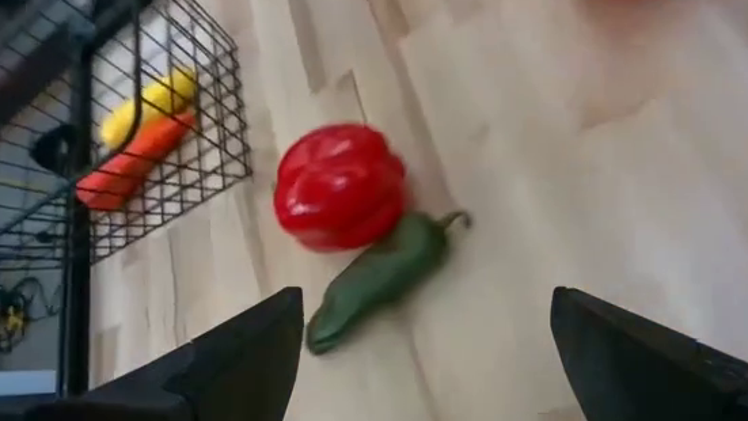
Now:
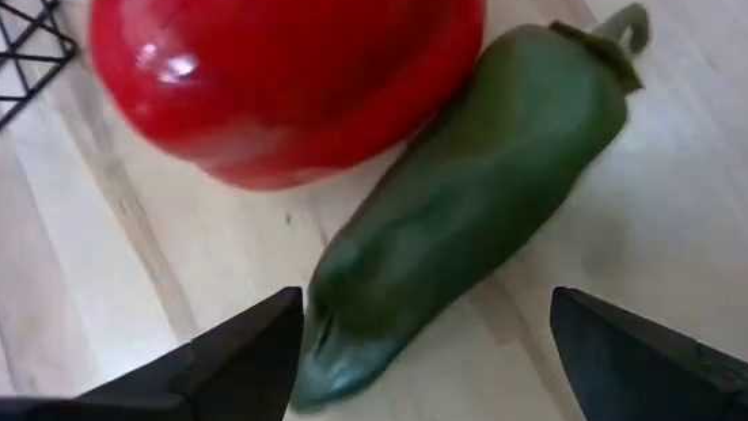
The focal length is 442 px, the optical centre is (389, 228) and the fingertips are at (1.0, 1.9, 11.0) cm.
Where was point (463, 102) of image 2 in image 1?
[387, 234]
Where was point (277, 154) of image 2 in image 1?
[322, 239]
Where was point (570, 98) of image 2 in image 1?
[417, 240]
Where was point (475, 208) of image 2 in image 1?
[383, 272]
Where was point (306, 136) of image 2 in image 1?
[332, 235]
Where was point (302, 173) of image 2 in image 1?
[330, 247]
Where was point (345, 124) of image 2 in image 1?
[344, 233]
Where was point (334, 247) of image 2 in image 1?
[334, 276]
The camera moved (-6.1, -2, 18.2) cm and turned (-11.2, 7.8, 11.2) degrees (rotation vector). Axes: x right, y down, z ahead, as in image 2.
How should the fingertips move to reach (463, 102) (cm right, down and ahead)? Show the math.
In image 1: (387, 234)
Lens distortion: small
Corrected for the turn = (387, 234) rotated by (11.2, -7.8, -11.2) degrees = (319, 153)
Parallax in x = 319 - 463 = -144 px
Pixels from centre = 319 - 389 = -70 px
Depth = (focal length × move right - pixels from centre × move ahead) / parallax = (442 × (-6.1) - (-70) × 18.2) / (-144) = (-2696.2 - (-1274)) / (-144) = -1422.2 / (-144) = 9.9 cm
Right of the camera = (x - centre x) × depth / focal length = (463 - 389) × 9.9 / 442 = 1.7 cm
Down from the camera = (y - centre y) × depth / focal length = (102 - 228) × 9.9 / 442 = -2.8 cm
Offset = (right, down, depth) - fingertips = (1.7, -2.8, 9.9) - (1.0, 1.9, 11.0) = (0.7, -4.7, -1.1) cm
Between the fingers? no
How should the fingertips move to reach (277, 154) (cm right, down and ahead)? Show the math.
In image 1: (322, 239)
Lens distortion: small
Corrected for the turn = (322, 239) rotated by (11.2, -7.8, -11.2) degrees = (253, 171)
Parallax in x = 253 - 277 = -24 px
Pixels from centre = 253 - 389 = -136 px
Depth = (focal length × move right - pixels from centre × move ahead) / parallax = (442 × (-6.1) - (-136) × 18.2) / (-24) = (-2696.2 - (-2475.2)) / (-24) = -221 / (-24) = 9.2 cm
Right of the camera = (x - centre x) × depth / focal length = (277 - 389) × 9.2 / 442 = -2.3 cm
Down from the camera = (y - centre y) × depth / focal length = (154 - 228) × 9.2 / 442 = -1.5 cm
Offset = (right, down, depth) - fingertips = (-2.3, -1.5, 9.2) - (1.0, 1.9, 11.0) = (-3.3, -3.4, -1.8) cm
Between the fingers? no
